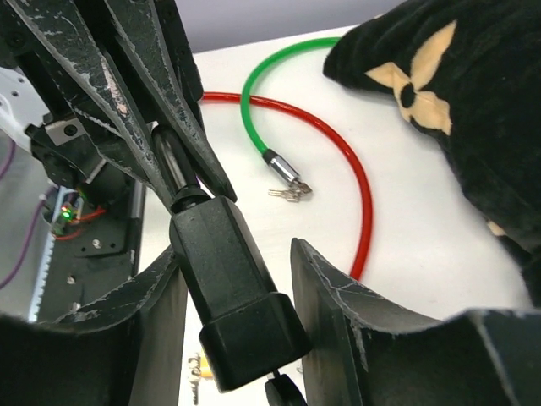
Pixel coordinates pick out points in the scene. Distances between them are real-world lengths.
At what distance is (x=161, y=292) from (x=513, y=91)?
1.269 feet

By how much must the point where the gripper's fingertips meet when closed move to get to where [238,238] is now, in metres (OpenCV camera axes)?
(0.002, -0.007, -0.045)

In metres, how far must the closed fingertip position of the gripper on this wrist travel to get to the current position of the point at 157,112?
0.061

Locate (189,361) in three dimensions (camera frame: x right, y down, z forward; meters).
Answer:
(-0.085, 0.166, 0.377)

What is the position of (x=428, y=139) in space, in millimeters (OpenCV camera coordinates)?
(207, -84, 494)

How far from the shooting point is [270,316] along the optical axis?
3.55 inches

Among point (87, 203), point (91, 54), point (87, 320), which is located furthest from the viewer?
point (87, 203)

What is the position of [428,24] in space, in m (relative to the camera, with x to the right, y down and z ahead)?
(0.177, -0.200, 0.421)

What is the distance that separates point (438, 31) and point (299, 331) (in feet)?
1.410

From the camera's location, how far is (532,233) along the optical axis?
1.165 ft

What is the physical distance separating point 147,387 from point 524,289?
1.384ft

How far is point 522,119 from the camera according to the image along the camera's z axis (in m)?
0.348

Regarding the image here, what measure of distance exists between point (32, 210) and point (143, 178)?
17.87 inches

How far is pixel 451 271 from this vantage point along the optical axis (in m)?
0.402

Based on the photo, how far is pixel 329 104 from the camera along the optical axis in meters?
0.546

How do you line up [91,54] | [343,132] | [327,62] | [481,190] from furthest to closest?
[327,62] > [343,132] > [481,190] > [91,54]

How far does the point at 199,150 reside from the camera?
12.3 cm

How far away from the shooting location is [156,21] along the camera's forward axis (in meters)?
0.126

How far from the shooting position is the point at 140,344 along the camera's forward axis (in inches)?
2.85

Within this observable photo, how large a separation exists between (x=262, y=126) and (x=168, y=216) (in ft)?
0.621

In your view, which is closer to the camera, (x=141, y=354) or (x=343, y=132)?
(x=141, y=354)

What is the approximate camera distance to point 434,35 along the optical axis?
0.420 m

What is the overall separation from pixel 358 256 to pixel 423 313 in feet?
0.279

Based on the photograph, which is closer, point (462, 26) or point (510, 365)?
point (510, 365)

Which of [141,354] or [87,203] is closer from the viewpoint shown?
[141,354]

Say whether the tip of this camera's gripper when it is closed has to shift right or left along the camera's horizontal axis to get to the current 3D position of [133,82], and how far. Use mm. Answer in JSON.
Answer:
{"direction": "left", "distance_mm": 38}

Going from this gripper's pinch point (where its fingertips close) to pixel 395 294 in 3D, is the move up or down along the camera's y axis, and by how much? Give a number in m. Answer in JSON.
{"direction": "down", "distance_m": 0.080}
